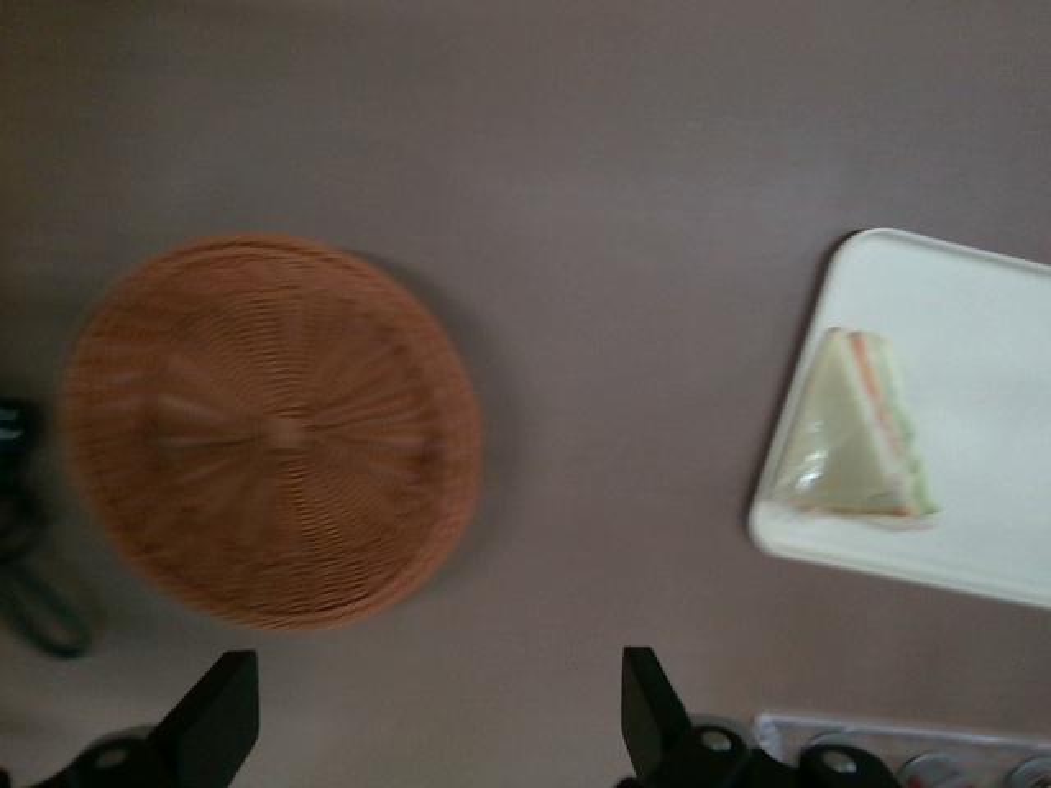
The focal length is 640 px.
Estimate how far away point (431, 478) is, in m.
0.469
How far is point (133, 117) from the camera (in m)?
0.450
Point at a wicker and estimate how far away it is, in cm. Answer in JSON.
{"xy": [271, 430], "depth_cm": 48.2}
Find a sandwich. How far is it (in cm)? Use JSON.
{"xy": [851, 460], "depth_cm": 50.2}
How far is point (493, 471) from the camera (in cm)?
50.6
